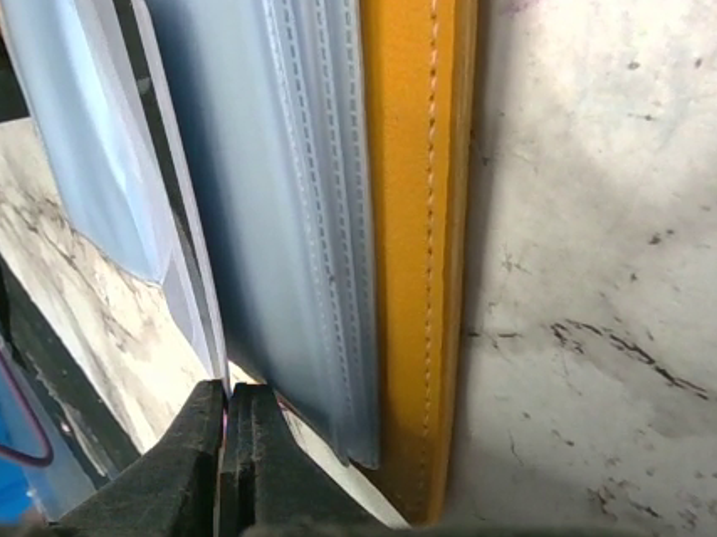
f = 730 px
**Question:** For the spot at x=348, y=207 and the spot at x=59, y=314, whose distance to the camera is larger?
**Answer:** the spot at x=59, y=314

**Question:** For the spot at x=113, y=282 and the spot at x=462, y=370, whose distance to the camera is larger?
**Answer:** the spot at x=113, y=282

**Question:** Depth reading at the spot at x=434, y=338?
**Answer:** 100 millimeters

**Question:** For this image, determine the depth of the spot at x=444, y=341.
**Answer:** 100 millimeters

**Question:** what is distance of the spot at x=559, y=415 to the camera
**Answer:** 96 millimeters

**Question:** What distance is there between the spot at x=59, y=314 and the spot at x=559, y=415?
**Answer:** 275 millimeters

